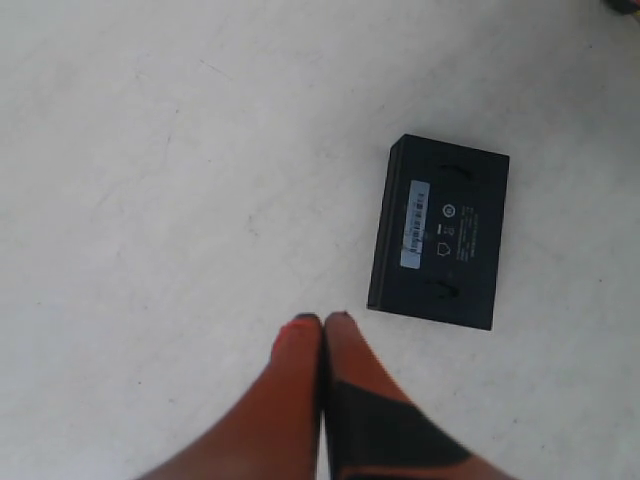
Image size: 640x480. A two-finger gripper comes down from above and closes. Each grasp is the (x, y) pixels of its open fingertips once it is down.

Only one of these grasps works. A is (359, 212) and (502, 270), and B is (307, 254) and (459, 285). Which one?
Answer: A

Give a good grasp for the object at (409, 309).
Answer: [[358, 220], [505, 248]]

